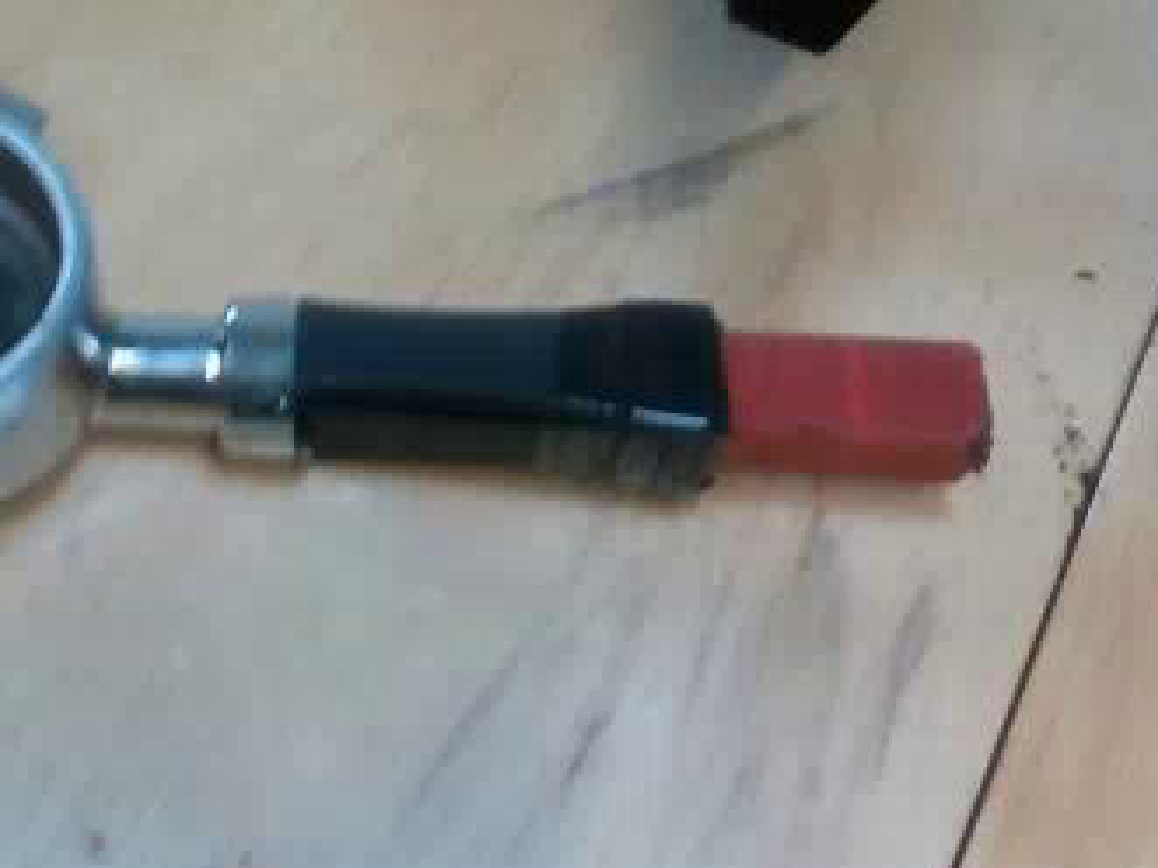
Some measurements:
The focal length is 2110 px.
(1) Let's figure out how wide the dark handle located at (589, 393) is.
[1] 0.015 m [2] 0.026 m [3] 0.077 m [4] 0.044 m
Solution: [2]
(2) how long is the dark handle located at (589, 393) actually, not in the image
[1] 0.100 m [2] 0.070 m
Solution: [2]
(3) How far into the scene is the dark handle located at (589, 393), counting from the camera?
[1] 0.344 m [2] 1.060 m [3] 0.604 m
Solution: [1]
